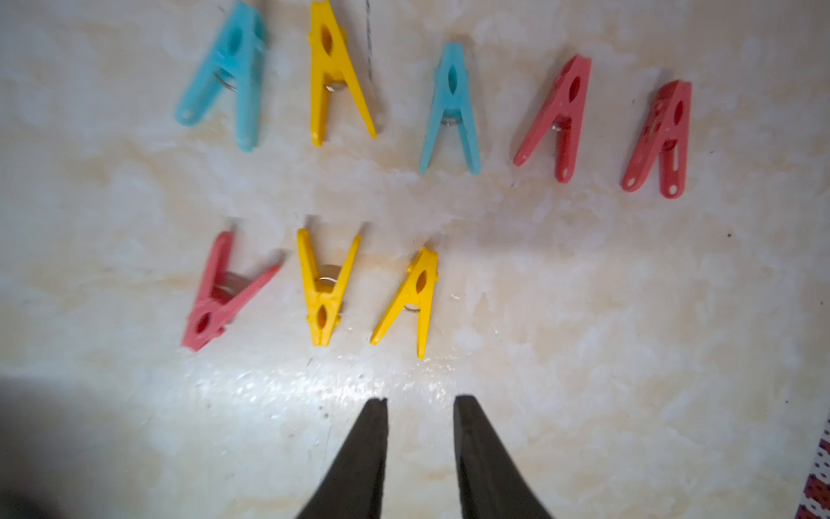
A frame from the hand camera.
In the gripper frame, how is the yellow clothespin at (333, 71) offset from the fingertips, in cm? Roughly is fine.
left 4 cm, up 10 cm, forward 9 cm

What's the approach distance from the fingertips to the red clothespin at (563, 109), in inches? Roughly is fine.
roughly 4 in

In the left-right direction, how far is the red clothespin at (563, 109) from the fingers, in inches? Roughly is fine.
right 3 in

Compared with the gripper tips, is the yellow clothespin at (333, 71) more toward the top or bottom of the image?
top

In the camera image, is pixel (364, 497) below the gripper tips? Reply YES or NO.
YES

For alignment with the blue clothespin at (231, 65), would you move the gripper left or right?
left

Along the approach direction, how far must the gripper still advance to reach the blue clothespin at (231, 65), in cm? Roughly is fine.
roughly 9 cm

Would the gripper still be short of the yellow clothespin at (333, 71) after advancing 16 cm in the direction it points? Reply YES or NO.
NO

